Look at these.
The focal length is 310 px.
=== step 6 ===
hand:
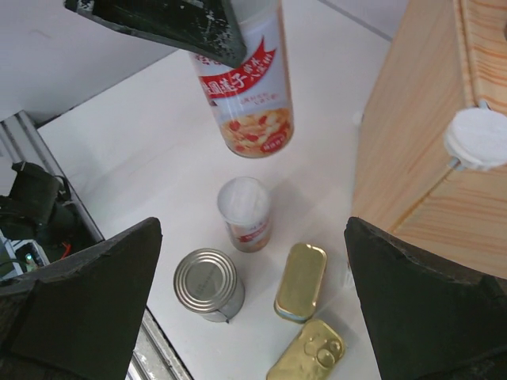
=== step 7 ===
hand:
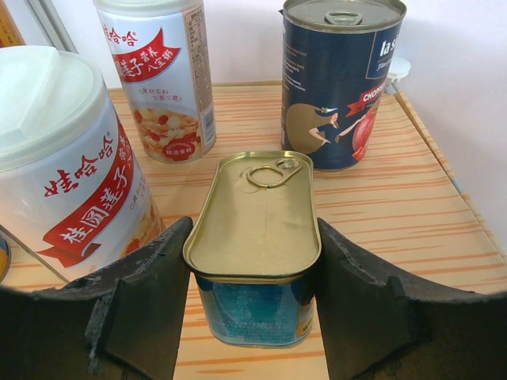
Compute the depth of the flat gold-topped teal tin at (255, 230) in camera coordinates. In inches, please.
5.0 in.

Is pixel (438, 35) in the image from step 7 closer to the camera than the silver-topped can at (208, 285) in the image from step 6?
Yes.

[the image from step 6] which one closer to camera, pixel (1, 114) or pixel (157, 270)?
Pixel (157, 270).

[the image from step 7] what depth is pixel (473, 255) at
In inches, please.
7.5 in.

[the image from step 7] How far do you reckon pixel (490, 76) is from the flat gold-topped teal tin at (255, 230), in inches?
12.1 in.

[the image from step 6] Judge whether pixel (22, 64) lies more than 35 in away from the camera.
No.

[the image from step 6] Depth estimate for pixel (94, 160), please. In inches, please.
22.2 in.

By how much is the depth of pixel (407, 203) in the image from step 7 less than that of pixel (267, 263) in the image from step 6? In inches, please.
9.5 in.

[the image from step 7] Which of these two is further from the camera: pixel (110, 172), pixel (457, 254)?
Pixel (457, 254).

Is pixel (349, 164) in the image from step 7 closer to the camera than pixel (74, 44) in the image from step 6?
Yes.

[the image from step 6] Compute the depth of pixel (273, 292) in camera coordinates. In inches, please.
17.4 in.

